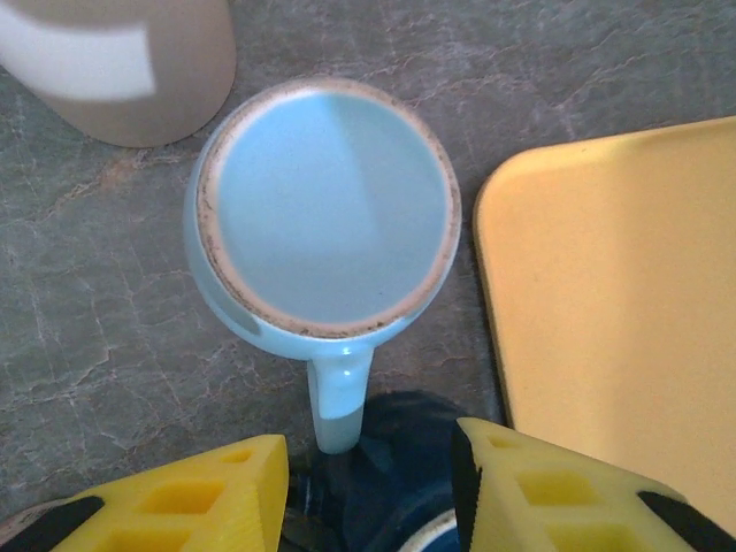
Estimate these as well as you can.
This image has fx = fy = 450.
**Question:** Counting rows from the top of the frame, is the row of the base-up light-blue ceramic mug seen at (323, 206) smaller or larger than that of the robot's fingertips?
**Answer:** Smaller.

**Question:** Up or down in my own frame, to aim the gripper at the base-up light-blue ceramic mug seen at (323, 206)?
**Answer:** Up.

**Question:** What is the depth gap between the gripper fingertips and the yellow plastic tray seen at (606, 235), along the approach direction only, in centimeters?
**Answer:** About 14.3 cm.

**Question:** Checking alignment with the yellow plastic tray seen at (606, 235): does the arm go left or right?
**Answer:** Right.

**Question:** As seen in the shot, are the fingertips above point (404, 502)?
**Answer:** Yes.

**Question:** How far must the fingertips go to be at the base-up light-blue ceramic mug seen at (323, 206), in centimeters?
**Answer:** About 5.1 cm.

